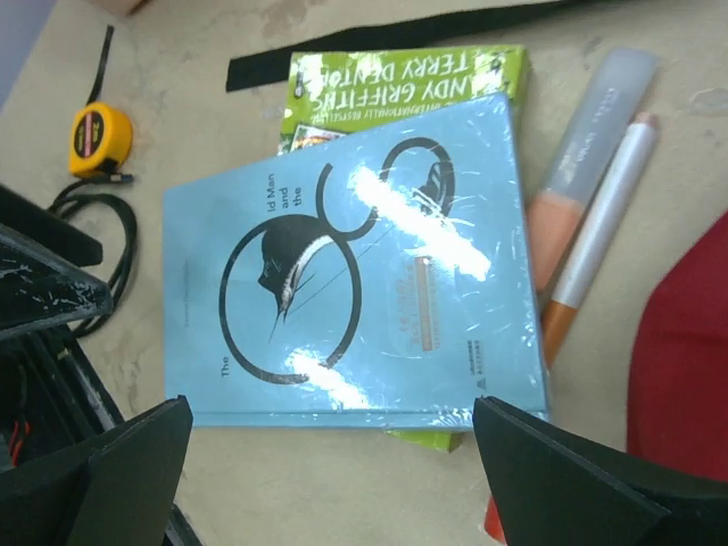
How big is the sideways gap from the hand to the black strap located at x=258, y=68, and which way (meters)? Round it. 0.05 meters to the left, more or less.
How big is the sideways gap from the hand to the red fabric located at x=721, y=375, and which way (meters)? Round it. 0.12 meters to the right, more or less.
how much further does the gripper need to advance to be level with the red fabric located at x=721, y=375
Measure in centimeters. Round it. 1 centimeter along the approach axis.
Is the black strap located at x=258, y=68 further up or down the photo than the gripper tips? In the photo, the black strap located at x=258, y=68 appears further up.
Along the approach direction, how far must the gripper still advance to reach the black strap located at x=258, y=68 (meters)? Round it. The black strap located at x=258, y=68: 0.27 meters.
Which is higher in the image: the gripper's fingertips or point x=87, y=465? The gripper's fingertips are higher in the image.
